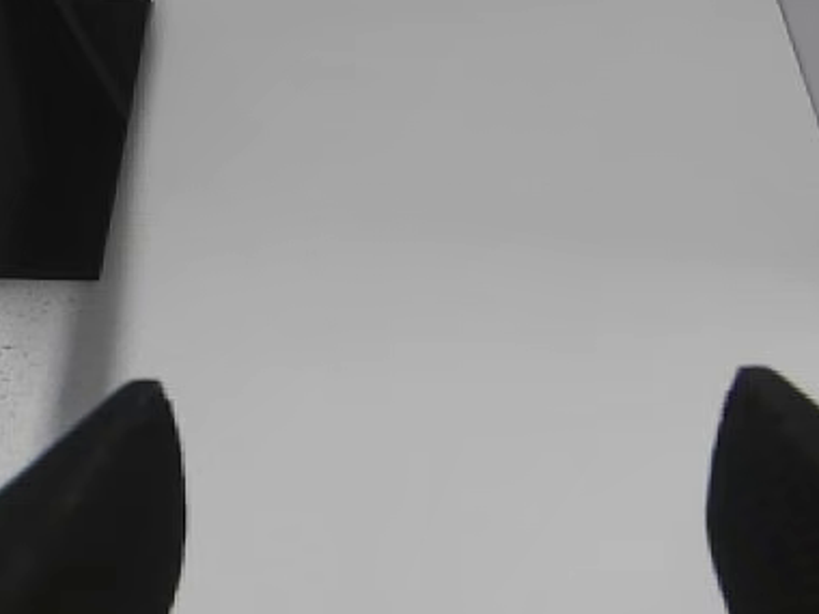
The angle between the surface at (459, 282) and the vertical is 90 degrees.
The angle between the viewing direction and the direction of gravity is 33 degrees.
